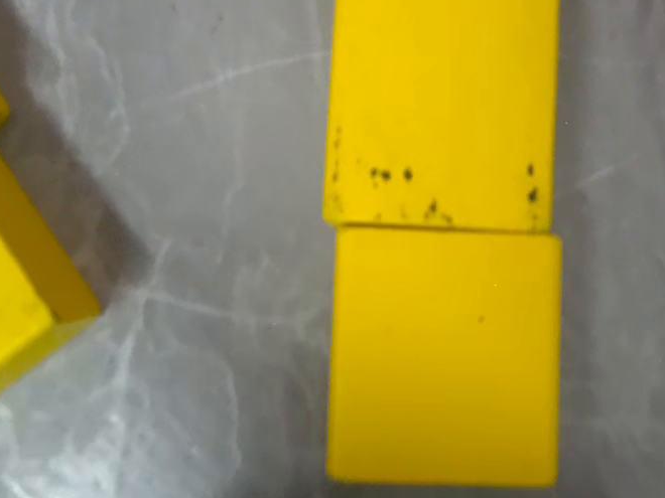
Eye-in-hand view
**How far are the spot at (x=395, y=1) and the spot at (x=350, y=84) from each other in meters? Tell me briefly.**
Close to 0.012m.

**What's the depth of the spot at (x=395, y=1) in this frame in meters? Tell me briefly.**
Roughly 0.091m.

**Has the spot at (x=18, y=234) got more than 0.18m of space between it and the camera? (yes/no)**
no

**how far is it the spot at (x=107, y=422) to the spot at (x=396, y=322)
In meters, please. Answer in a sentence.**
The distance is about 0.048m.

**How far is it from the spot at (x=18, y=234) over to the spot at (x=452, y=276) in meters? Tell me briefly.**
~0.059m

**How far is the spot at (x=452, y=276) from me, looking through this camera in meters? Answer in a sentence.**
The spot at (x=452, y=276) sits about 0.089m away.

